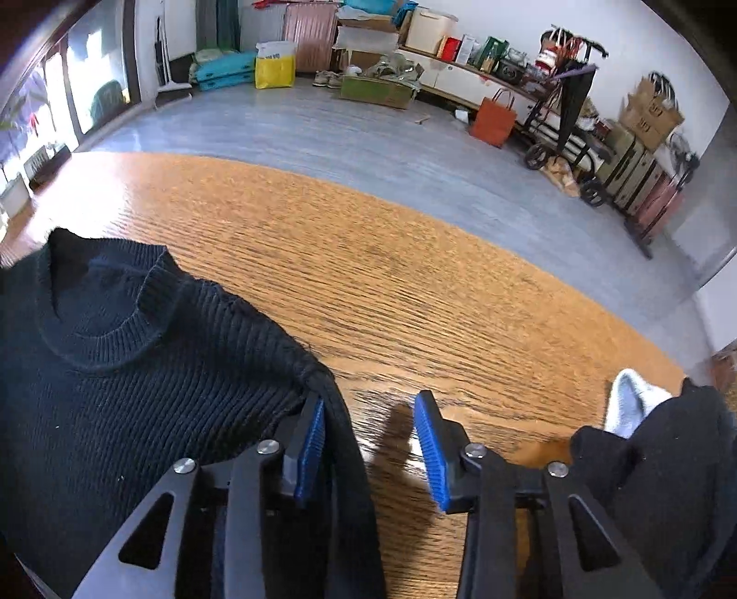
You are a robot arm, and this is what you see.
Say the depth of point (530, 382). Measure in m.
Roughly 0.194 metres
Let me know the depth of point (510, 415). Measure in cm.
Roughly 17.9 centimetres
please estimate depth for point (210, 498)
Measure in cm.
Roughly 6.0 centimetres
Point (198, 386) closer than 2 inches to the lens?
No
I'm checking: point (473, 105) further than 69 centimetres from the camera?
Yes
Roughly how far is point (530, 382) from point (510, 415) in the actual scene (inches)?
Roughly 1.4 inches
